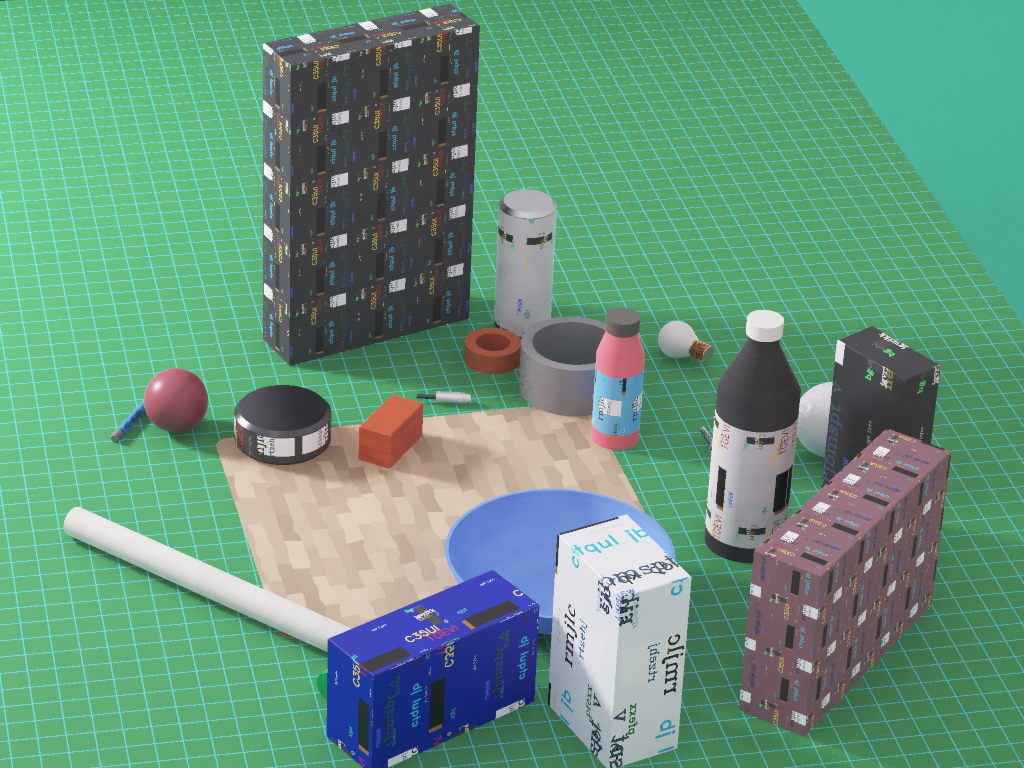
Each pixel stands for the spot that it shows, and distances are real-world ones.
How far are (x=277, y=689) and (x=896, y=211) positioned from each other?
1.013 metres

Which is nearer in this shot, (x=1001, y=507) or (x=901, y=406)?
(x=901, y=406)

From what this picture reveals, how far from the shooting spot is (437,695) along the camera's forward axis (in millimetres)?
2429

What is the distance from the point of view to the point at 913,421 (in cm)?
262.5

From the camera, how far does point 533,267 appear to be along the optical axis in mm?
2944

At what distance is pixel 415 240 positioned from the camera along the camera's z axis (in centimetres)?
293.5

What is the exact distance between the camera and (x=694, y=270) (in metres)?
3.112

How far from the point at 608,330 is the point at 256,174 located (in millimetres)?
604

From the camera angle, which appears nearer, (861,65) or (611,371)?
(611,371)

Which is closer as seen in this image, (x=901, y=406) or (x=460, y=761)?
(x=460, y=761)

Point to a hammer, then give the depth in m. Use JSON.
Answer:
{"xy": [205, 581], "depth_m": 2.594}

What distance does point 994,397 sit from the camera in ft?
9.614

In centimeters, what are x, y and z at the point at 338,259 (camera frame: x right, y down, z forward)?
(-15.7, -11.3, 289.9)

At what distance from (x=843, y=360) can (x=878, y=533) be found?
215mm

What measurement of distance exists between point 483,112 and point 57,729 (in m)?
1.132

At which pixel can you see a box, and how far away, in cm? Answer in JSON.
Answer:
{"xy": [368, 181], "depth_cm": 287.5}

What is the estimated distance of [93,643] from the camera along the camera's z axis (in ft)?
8.369

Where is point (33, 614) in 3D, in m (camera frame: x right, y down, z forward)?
(-0.386, 0.186, 2.581)

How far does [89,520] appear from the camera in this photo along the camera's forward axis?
2.656m
